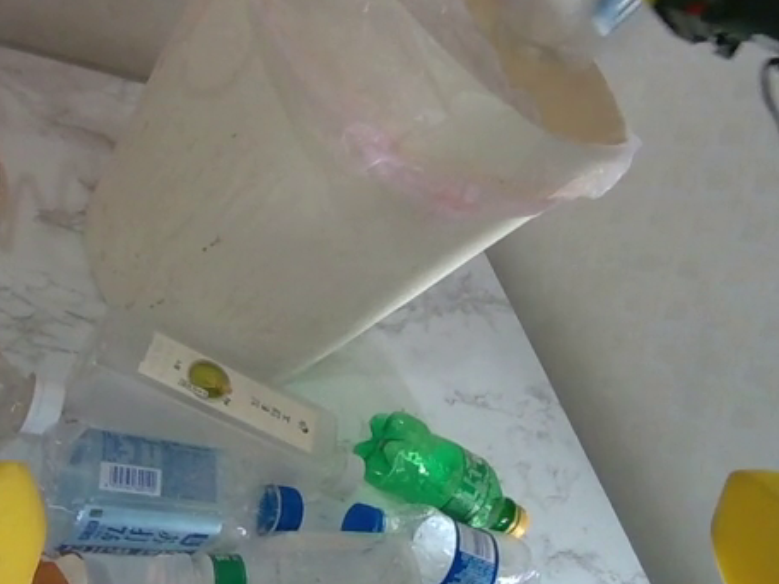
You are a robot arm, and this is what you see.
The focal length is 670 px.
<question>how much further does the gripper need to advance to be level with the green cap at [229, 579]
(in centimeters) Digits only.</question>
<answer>17.1</answer>
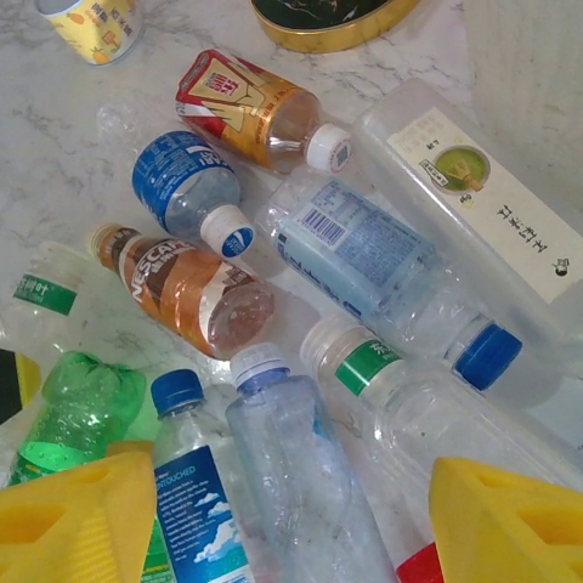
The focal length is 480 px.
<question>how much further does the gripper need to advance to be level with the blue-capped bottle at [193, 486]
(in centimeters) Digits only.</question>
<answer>11.5</answer>
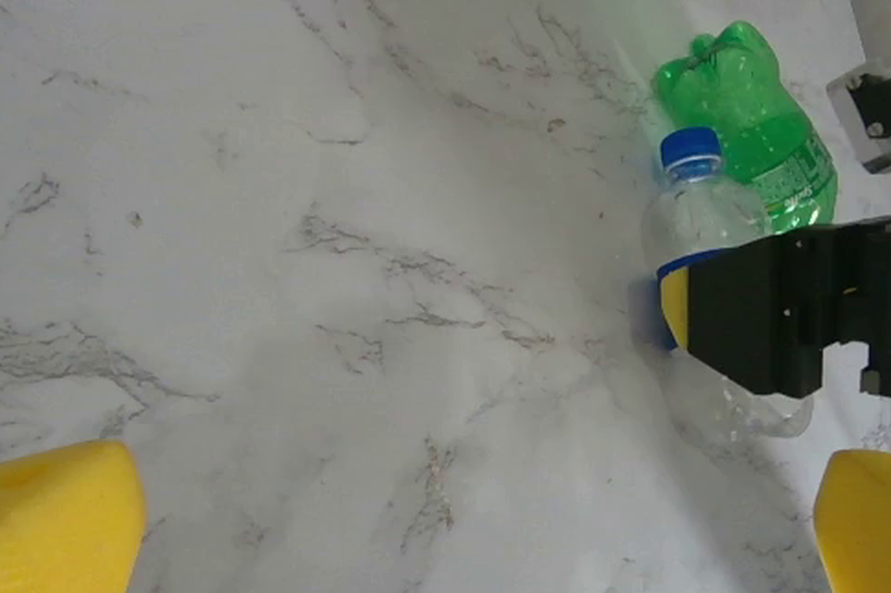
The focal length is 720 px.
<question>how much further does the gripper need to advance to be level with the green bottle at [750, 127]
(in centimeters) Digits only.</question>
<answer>28.8</answer>
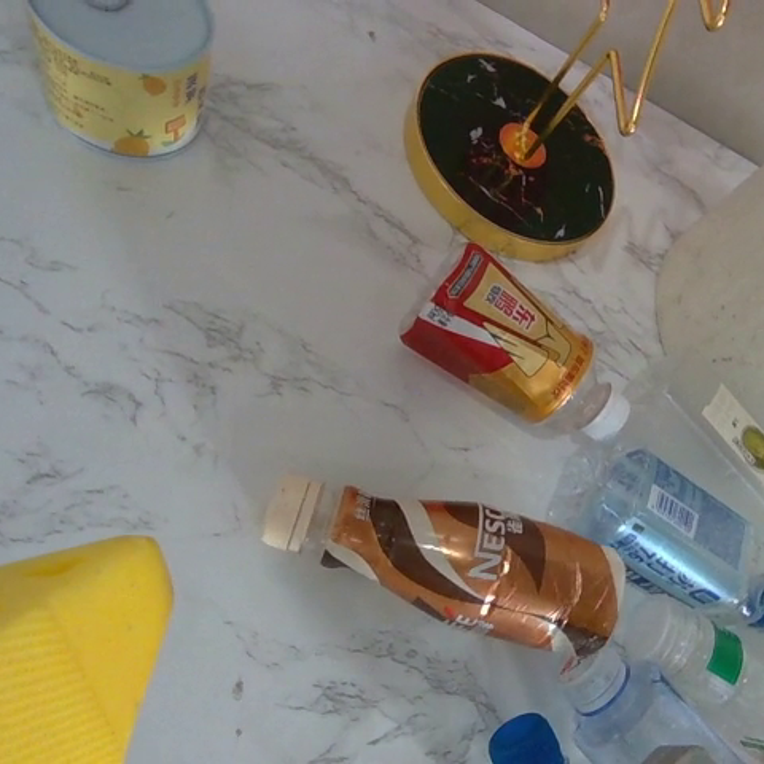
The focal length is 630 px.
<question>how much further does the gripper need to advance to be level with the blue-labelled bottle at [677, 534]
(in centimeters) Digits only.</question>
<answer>17.1</answer>
